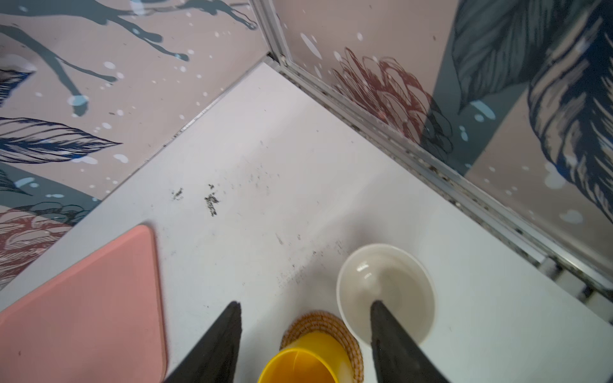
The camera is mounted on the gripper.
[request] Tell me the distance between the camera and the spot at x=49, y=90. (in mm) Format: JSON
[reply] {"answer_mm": 382}
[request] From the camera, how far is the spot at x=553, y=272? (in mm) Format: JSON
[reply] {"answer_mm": 260}
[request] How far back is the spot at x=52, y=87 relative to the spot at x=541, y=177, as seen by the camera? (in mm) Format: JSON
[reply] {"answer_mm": 134}
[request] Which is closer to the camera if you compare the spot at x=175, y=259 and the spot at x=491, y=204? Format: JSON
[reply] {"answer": "spot at x=491, y=204"}
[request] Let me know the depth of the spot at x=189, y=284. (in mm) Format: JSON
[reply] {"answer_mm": 361}
